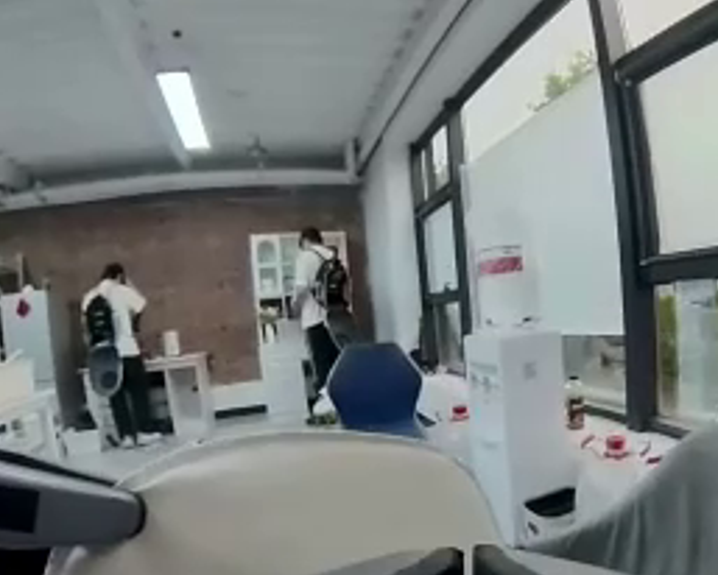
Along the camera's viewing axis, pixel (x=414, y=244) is 4.30 m out.
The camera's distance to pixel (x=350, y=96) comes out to 3.92 m.
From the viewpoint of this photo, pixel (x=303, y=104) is 4.02 m away.
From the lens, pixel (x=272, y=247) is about 4.90 m away.
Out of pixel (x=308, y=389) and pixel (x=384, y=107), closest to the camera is pixel (x=384, y=107).
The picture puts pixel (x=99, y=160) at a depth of 4.60 m.
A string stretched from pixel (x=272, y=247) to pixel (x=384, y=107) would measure 1.99 m.
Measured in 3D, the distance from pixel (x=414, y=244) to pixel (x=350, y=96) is 1.55 m.
